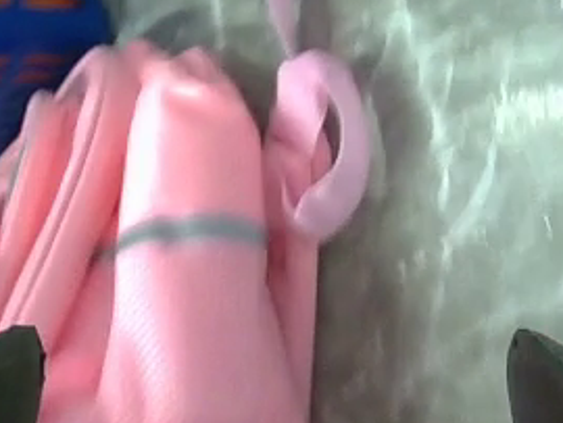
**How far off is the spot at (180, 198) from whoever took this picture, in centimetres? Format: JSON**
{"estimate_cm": 30.1}

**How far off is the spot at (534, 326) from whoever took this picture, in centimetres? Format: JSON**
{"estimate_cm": 26.6}

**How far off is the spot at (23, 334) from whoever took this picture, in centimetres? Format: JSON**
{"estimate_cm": 14.0}

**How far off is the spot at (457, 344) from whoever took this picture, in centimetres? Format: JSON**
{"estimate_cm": 29.3}

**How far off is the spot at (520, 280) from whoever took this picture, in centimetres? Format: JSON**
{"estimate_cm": 26.9}

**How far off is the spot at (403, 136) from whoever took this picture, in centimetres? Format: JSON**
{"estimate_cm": 30.4}

